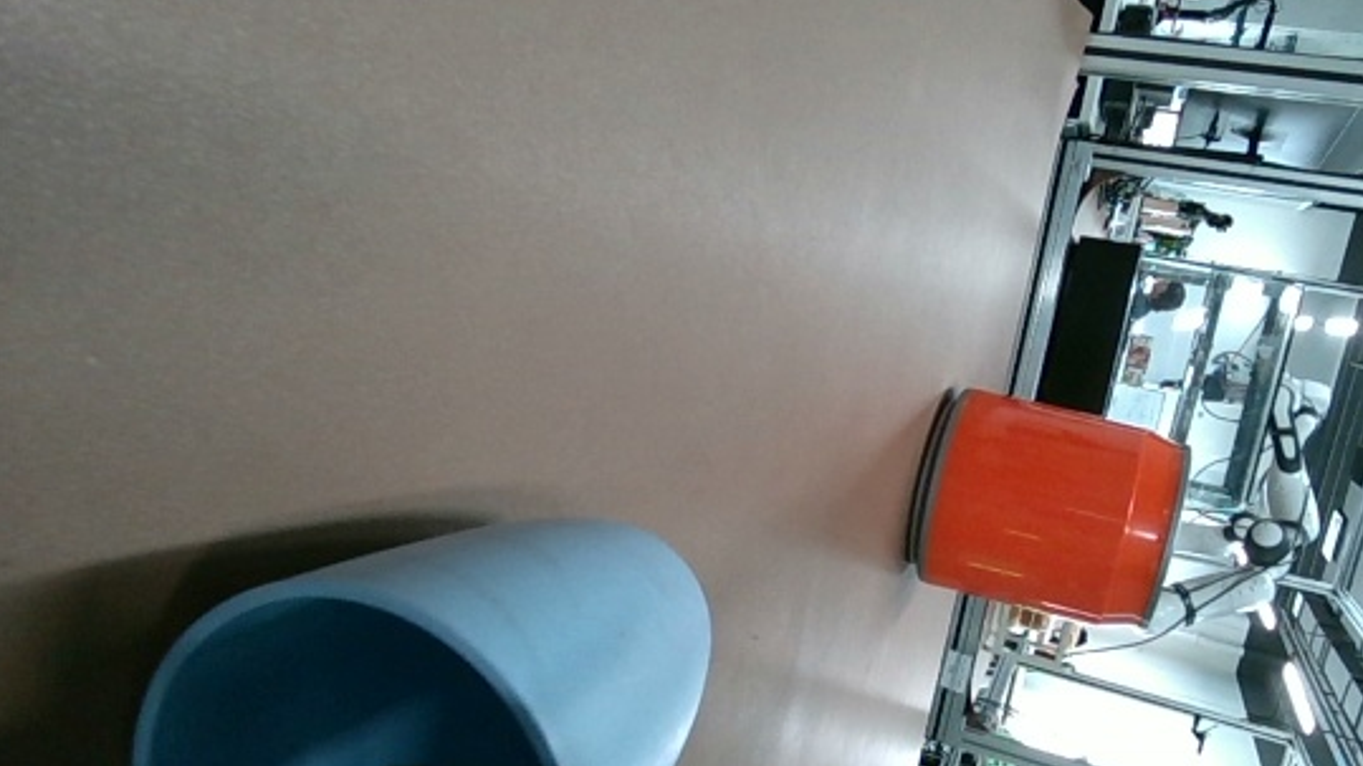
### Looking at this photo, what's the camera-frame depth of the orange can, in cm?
78.2 cm.

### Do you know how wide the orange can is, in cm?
20.1 cm.

